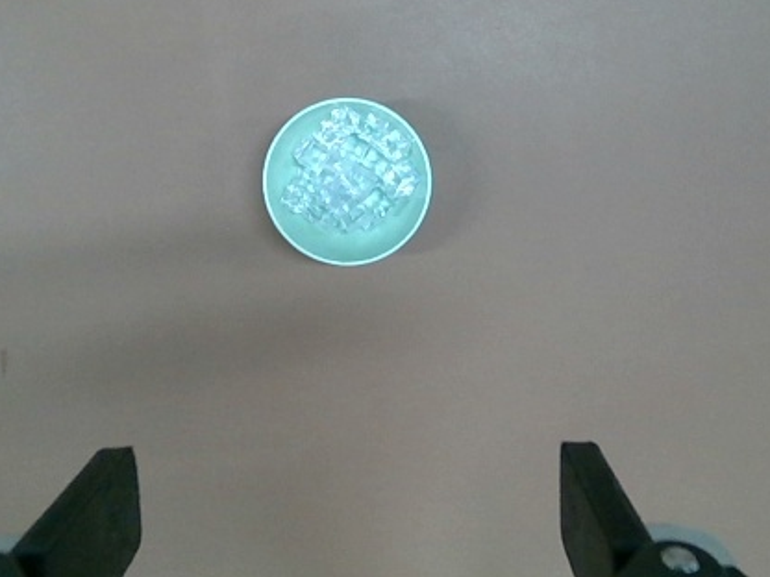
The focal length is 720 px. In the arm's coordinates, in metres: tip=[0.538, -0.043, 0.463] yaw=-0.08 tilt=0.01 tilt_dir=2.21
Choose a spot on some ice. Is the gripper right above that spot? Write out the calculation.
Ice: pixel (341, 180)
Going straight down, the gripper lands at: (382, 212)
Gap right in the picture ≈ -0.033 m
Gap up in the picture ≈ 0.027 m
Picture right, in the arm's axes = (cos(yaw), sin(yaw)) = (cos(-0.08), sin(-0.08)) = (0.997, -0.080)
Picture up, in the arm's axes = (-sin(yaw), cos(yaw)) = (0.080, 0.997)
Move = gap right × picture right + gap up × picture up = -0.033 × (0.997, -0.080) + 0.027 × (0.080, 0.997) = (-0.031, 0.030) m
Target = tip + move = (0.538, -0.043) + (-0.031, 0.030) = (0.507, -0.013) m
Length of the move = √((-0.031)² + 0.030²) = 0.043 m
Lined up (within 0.02 m)? 0.043 ≥ 0.02, so no
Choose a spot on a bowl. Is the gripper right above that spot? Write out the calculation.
Bowl: pixel (285, 217)
Going straight down, the gripper lands at: (382, 212)
Gap right in the picture ≈ -0.078 m
Gap up in the picture ≈ -0.001 m
Picture right, in the arm's axes = (cos(yaw), sin(yaw)) = (cos(-0.08), sin(-0.08)) = (0.997, -0.080)
Picture up, in the arm's axes = (-sin(yaw), cos(yaw)) = (0.080, 0.997)
Move = gap right × picture right + gap up × picture up = -0.078 × (0.997, -0.080) + (-0.001) × (0.080, 0.997) = (-0.078, 0.005) m
Target = tip + move = (0.538, -0.043) + (-0.078, 0.005) = (0.460, -0.038) m
Length of the move = √((-0.078)² + 0.005²) = 0.078 m
Lined up (within 0.02 m)? 0.078 ≥ 0.02, so no
